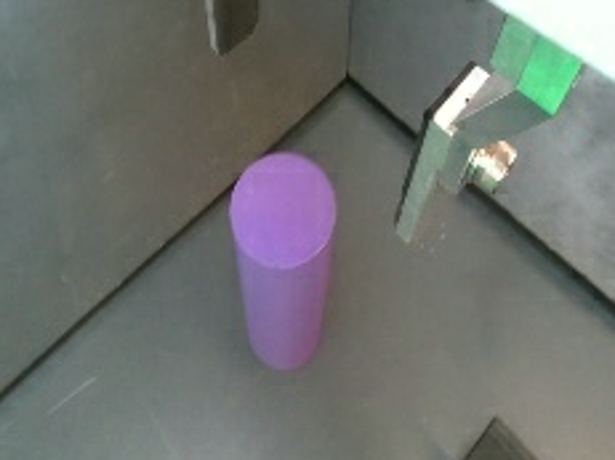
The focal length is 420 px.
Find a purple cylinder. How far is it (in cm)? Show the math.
Location: (283, 211)
Endpoints: (238, 260), (331, 260)
Size in the image = 331 - 238 = 93 px
Actual size ≈ 4.4 cm
Depth = focal length * actual size / size in the image = 420 * 4.4 / 93 = 19.9 cm
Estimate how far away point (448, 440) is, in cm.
24.4
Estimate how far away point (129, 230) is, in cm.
28.1
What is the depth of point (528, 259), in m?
0.299
